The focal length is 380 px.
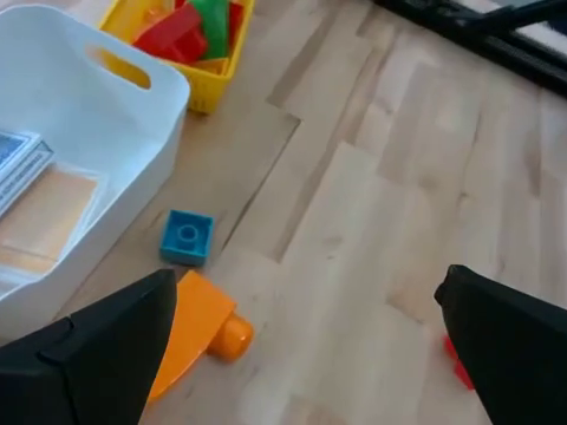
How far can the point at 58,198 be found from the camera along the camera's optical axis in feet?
0.825

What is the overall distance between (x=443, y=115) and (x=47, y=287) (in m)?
0.428

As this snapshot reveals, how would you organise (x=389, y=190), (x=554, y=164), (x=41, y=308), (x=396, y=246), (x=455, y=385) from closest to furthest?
(x=41, y=308) < (x=455, y=385) < (x=396, y=246) < (x=389, y=190) < (x=554, y=164)

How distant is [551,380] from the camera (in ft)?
0.226

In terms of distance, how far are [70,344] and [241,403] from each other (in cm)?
20.3

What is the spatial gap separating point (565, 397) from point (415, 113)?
41.0 centimetres

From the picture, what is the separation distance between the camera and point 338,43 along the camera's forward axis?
1.542 feet

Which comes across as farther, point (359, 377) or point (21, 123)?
point (21, 123)

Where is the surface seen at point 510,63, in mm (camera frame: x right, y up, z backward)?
(314, 207, -535)

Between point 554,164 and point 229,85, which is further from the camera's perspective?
point 554,164

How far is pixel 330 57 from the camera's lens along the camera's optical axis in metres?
0.452

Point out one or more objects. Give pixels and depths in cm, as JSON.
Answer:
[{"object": "white tray", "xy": [116, 154], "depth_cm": 30.2}, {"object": "small blue block", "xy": [187, 236], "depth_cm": 27.0}]

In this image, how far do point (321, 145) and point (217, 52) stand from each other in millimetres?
129

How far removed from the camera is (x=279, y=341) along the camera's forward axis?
26.6 cm

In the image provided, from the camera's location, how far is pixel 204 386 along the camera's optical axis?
0.784 ft

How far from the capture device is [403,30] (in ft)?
1.725

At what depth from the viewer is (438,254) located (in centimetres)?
34.2

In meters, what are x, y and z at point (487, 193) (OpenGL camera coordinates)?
(0.210, 0.020, -0.400)
